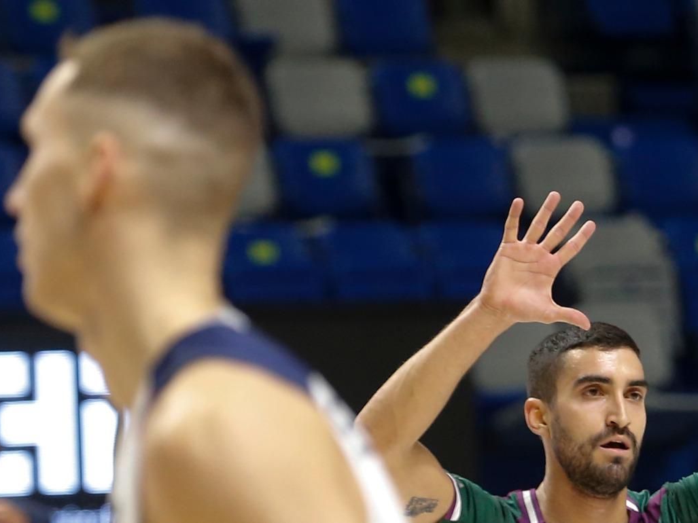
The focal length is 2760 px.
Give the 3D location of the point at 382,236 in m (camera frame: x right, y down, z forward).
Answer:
(0.19, -0.14, 15.58)

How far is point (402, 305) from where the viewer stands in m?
13.3

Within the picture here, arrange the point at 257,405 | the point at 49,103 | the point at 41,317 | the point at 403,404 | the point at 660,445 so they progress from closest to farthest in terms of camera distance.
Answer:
the point at 257,405 → the point at 49,103 → the point at 403,404 → the point at 41,317 → the point at 660,445

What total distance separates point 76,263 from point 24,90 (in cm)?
1314

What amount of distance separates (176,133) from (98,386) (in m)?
9.01

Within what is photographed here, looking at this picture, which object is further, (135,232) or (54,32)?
(54,32)

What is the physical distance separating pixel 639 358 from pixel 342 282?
7.74m

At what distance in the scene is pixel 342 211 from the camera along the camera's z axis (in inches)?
653

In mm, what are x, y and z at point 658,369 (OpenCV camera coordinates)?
(1700, 596, 15140)

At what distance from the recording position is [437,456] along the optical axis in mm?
13012

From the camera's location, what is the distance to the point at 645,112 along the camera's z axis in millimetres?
21243

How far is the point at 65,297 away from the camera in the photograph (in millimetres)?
3166

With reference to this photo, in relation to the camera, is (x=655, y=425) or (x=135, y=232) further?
(x=655, y=425)

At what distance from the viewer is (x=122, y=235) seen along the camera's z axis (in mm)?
2991

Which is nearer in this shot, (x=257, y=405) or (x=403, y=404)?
(x=257, y=405)

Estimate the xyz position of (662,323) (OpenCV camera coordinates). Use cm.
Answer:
(184, 36, 1615)

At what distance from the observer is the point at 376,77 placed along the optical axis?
1781cm

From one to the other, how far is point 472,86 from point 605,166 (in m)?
1.39

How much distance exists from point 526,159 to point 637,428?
1014 centimetres

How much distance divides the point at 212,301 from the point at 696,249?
47.5 feet

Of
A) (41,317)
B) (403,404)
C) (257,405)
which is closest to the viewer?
(257,405)

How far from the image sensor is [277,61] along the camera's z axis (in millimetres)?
17959

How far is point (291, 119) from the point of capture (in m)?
17.6
